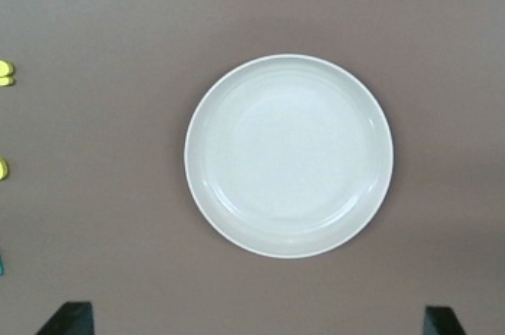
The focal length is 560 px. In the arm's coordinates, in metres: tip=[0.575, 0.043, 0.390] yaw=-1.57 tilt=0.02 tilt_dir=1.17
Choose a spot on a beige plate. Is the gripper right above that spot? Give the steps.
Beige plate: at (290, 158)
Going straight down, the gripper lands at: (291, 132)
Error right in the image ≈ -0.002 m
Error up in the image ≈ -0.025 m
Image right, in the arm's axes = (cos(yaw), sin(yaw)) = (cos(-1.57), sin(-1.57)) = (0.001, -1.000)
Image up, in the arm's axes = (-sin(yaw), cos(yaw)) = (1.000, 0.001)
Move = error right × image right + error up × image up = -0.002 × (0.001, -1.000) + (-0.025) × (1.000, 0.001) = (-0.025, 0.002) m
Goal = tip + move = (0.575, 0.043) + (-0.025, 0.002) = (0.550, 0.045) m
Length of the move = √((-0.025)² + 0.002²) = 0.025 m
Lined up (within 0.02 m)? 0.025 ≥ 0.02, so no
